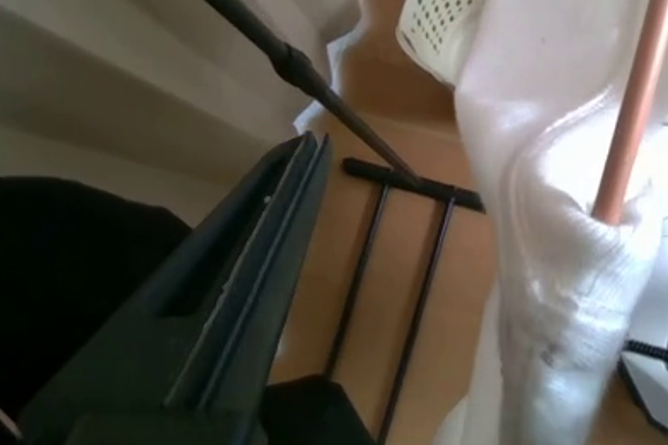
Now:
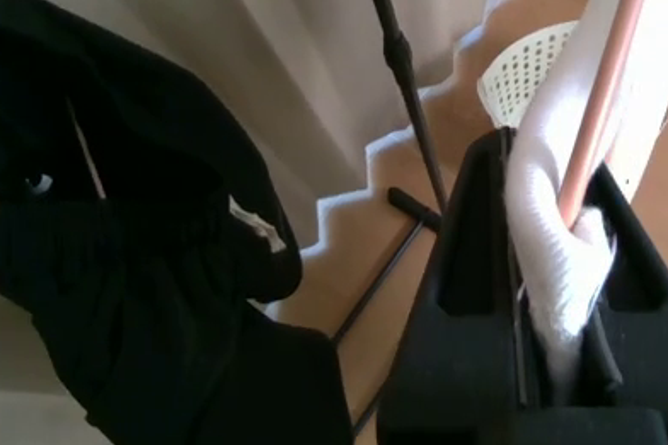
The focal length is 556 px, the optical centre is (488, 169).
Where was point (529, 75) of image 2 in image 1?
[446, 2]
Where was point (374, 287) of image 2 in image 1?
[362, 264]
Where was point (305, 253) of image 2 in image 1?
hidden
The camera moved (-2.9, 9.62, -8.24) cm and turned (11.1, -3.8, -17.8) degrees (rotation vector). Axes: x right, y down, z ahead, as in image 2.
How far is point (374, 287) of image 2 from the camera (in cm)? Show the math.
Match in image 1: (362, 264)
Lens distortion: small
Without the rotation = (362, 264) rotated by (-11.1, 3.8, 17.8) degrees = (354, 336)
Shift in y = 336 - 287 = 49 px
Pixels from centre = 336 - 169 = 167 px
Depth = (focal length * move down - pixels from centre * move ahead) / shift = (556 * 9.62 - 167 * (-8.24)) / 49 = (5348.72 - (-1376.08)) / 49 = 6724.8 / 49 = 137.2 cm
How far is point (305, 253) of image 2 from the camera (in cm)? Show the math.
Match in image 1: hidden, so can't triangulate
Depth: about 143.0 cm
